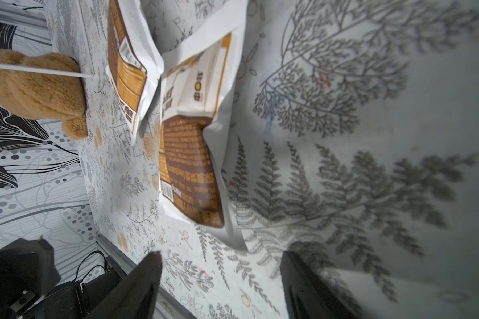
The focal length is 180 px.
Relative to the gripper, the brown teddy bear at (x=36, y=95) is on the left.
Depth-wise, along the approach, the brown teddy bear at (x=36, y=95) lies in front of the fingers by 26.0 cm.
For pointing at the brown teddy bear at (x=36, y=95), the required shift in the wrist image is up.
